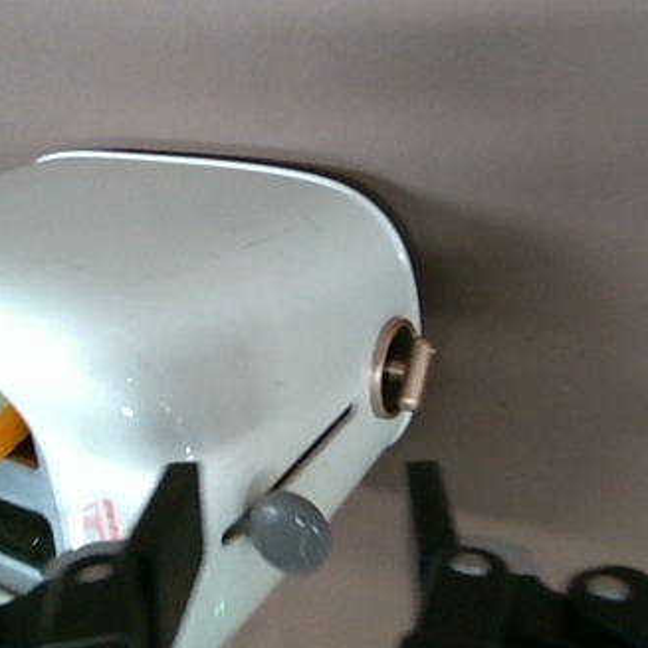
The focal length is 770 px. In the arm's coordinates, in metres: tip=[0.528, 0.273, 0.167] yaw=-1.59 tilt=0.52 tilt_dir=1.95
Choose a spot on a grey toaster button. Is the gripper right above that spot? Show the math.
Grey toaster button: at (290, 530)
Going straight down, the gripper lands at: (537, 230)
Error right in the picture ≈ -0.026 m
Error up in the picture ≈ -0.047 m
Picture right, in the arm's axes = (cos(yaw), sin(yaw)) = (cos(-1.59), sin(-1.59)) = (-0.019, -1.000)
Picture up, in the arm's axes = (-sin(yaw), cos(yaw)) = (1.000, -0.019)
Move = error right × picture right + error up × picture up = -0.026 × (-0.019, -1.000) + (-0.047) × (1.000, -0.019) = (-0.047, 0.027) m
New position = tip + move = (0.528, 0.273) + (-0.047, 0.027) = (0.481, 0.300) m
Distance to move = √((-0.047)² + 0.027²) = 0.054 m
Lined up (within 0.02 m)? 0.054 ≥ 0.02, so no
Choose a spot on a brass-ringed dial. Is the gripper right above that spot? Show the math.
Brass-ringed dial: at (399, 367)
Going straight down, the gripper lands at: (537, 230)
Error right in the picture ≈ -0.038 m
Error up in the picture ≈ -0.048 m
Picture right, in the arm's axes = (cos(yaw), sin(yaw)) = (cos(-1.59), sin(-1.59)) = (-0.019, -1.000)
Picture up, in the arm's axes = (-sin(yaw), cos(yaw)) = (1.000, -0.019)
Move = error right × picture right + error up × picture up = -0.038 × (-0.019, -1.000) + (-0.048) × (1.000, -0.019) = (-0.047, 0.039) m
New position = tip + move = (0.528, 0.273) + (-0.047, 0.039) = (0.481, 0.312) m
Distance to move = √((-0.047)² + 0.039²) = 0.061 m
Lined up (within 0.02 m)? 0.061 ≥ 0.02, so no
